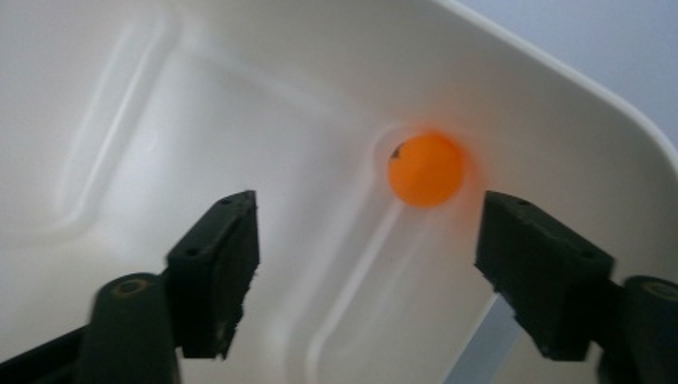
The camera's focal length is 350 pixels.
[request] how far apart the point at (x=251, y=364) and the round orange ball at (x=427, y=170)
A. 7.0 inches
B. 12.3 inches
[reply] A
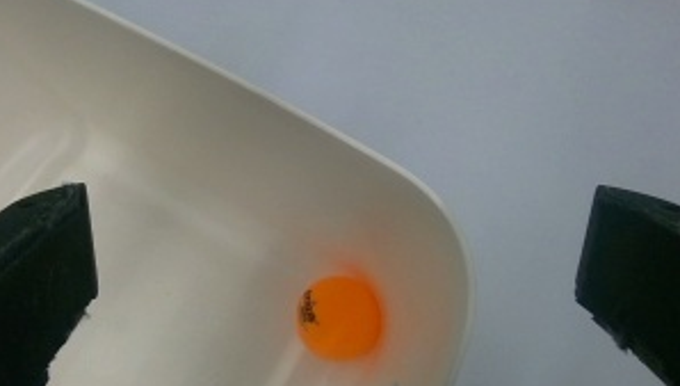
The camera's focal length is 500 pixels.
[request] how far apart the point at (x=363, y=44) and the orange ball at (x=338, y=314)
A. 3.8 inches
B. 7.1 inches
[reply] B
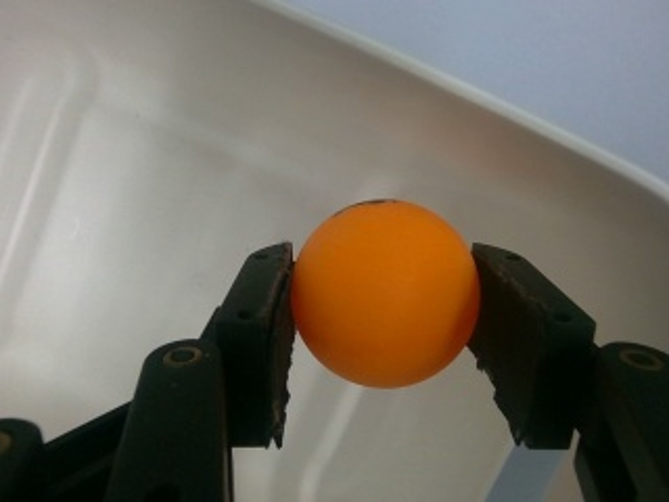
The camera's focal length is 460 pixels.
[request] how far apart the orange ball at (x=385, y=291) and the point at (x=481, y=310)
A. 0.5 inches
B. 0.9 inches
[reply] B
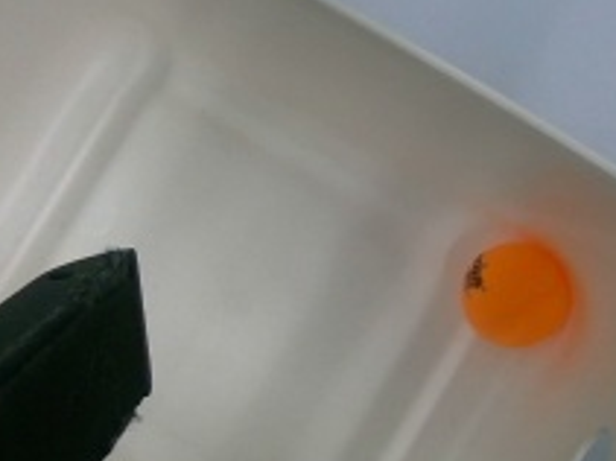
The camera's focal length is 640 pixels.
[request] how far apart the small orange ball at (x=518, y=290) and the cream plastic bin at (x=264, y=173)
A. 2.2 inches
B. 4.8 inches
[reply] B
